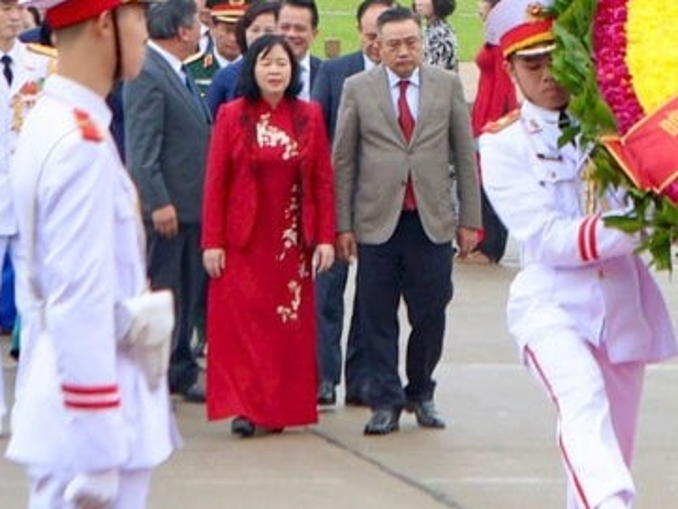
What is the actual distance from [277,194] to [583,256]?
3.87 m

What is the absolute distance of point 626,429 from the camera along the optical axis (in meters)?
6.84

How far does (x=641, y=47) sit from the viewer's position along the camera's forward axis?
6.40 meters

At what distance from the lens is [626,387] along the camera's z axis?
678 centimetres

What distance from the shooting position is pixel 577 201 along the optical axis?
6772 mm

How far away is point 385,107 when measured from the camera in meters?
10.6

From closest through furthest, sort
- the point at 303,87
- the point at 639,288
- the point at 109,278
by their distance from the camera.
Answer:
1. the point at 109,278
2. the point at 639,288
3. the point at 303,87

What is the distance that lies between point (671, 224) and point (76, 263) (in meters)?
1.51

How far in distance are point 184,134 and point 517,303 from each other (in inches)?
167

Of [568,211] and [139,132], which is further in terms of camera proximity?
[139,132]

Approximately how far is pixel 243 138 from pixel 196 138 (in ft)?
2.12

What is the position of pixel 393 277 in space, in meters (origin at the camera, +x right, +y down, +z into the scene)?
(0.20, 0.08, 10.56)

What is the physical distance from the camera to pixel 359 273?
1062 cm

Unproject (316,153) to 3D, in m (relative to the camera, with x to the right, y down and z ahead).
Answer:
(-0.08, -0.36, 10.29)

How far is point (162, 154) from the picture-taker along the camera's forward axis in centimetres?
1082

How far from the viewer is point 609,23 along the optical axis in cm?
644

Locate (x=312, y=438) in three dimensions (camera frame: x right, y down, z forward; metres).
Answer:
(-0.09, 0.65, 10.24)

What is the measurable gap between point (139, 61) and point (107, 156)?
0.25 meters

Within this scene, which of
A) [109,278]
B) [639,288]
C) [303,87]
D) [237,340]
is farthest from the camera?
[303,87]

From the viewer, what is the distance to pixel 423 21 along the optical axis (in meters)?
14.8

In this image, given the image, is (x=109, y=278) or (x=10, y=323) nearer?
(x=109, y=278)

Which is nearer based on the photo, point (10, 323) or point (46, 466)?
point (46, 466)

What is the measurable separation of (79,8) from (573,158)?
69.7 inches
